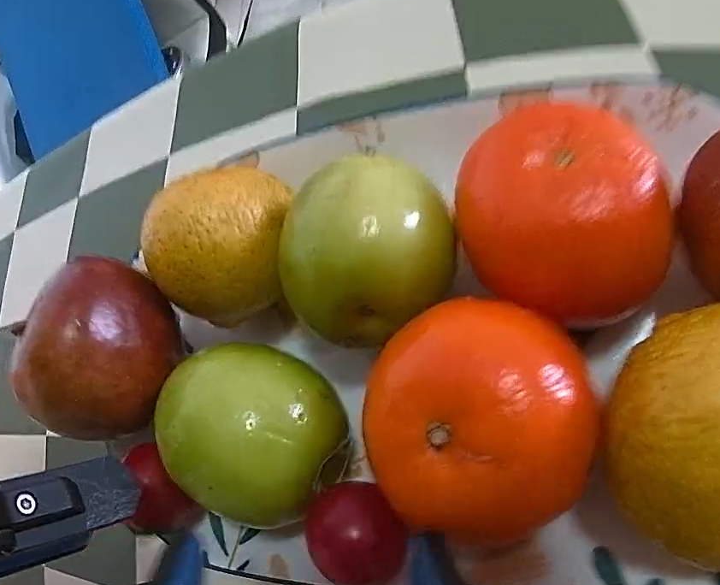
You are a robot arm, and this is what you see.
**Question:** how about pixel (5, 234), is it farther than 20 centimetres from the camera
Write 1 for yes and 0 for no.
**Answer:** 1

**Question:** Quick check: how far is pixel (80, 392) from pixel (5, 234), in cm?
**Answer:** 27.8 centimetres.

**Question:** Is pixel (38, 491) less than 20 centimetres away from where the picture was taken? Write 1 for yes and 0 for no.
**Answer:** 1

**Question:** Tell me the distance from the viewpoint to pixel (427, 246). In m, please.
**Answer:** 0.138 metres.

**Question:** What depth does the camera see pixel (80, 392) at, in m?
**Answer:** 0.145 metres.

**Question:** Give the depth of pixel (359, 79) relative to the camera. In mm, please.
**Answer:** 233 millimetres.

